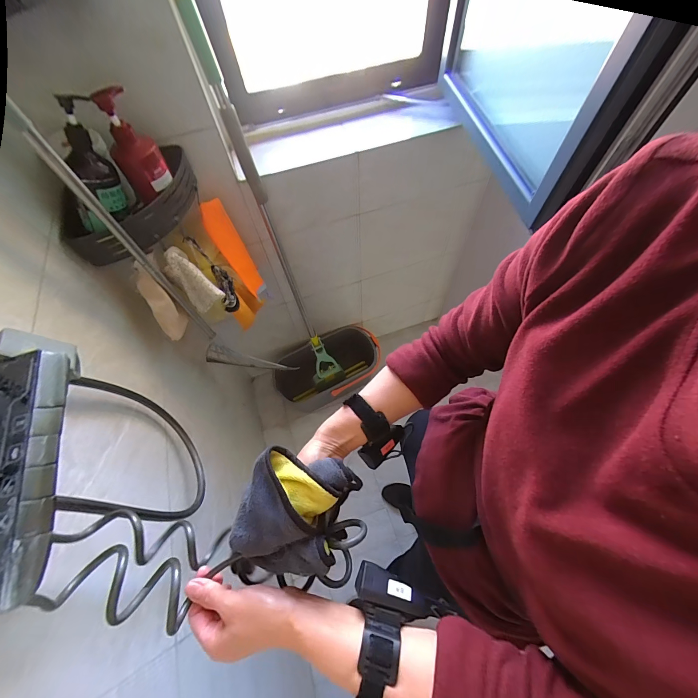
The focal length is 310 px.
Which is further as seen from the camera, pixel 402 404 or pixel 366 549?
pixel 366 549

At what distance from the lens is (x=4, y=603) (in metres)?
0.206

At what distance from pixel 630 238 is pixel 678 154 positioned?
0.159ft

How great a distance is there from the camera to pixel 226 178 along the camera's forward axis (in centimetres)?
70.9

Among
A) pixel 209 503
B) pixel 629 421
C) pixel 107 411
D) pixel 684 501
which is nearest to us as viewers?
pixel 684 501

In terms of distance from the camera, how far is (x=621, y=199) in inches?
7.42

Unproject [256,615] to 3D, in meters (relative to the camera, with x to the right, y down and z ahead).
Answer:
(-0.088, 0.253, 0.292)

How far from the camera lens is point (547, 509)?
8.42 inches

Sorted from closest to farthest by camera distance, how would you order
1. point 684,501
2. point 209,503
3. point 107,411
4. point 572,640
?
point 684,501
point 572,640
point 107,411
point 209,503

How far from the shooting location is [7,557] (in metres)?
0.217

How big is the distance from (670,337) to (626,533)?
0.110 metres

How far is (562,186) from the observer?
47.0 cm

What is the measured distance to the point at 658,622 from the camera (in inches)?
6.10

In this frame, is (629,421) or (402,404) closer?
(629,421)

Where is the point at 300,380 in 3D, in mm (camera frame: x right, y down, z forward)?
(-212, 134, 1333)

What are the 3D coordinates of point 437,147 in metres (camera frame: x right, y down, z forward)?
(0.231, -0.524, 0.805)

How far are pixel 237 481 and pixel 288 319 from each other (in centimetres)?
55.8

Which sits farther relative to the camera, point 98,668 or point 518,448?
point 98,668

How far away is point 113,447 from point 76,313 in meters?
0.221

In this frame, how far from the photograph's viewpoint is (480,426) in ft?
1.400

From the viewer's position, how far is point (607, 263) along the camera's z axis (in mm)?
195

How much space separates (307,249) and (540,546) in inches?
34.46

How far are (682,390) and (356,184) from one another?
2.640ft
